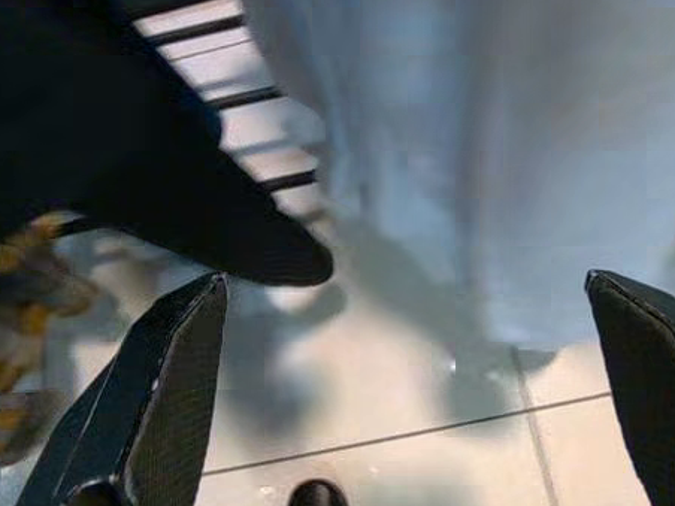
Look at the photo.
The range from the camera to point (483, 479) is 24.3 inches.
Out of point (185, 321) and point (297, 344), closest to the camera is point (185, 321).
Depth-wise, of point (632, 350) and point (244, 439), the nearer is point (632, 350).
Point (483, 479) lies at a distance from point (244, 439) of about 9.8 inches.
